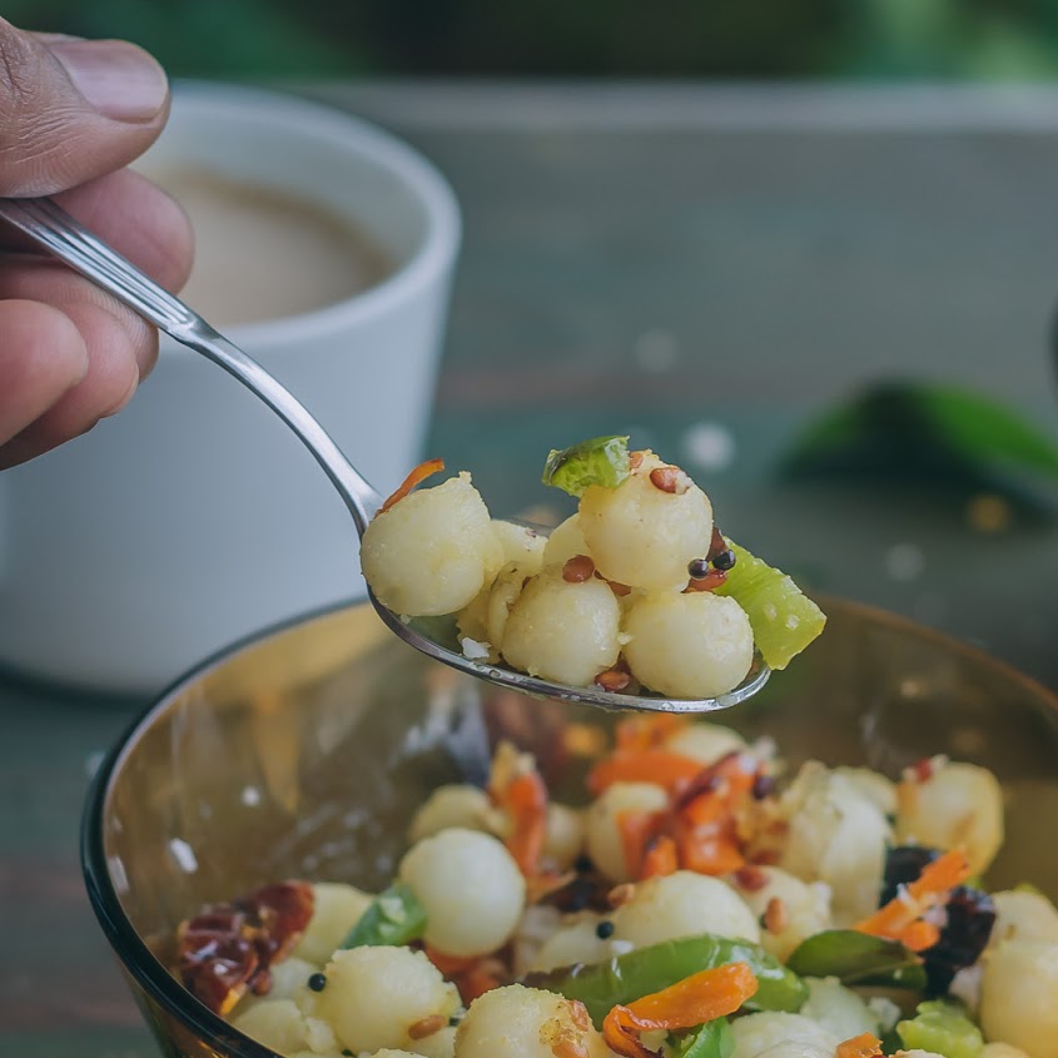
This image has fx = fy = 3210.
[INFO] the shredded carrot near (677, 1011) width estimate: 5mm
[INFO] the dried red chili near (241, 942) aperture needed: 12mm
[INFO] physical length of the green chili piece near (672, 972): 31mm
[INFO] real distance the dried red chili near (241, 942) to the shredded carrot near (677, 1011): 53mm
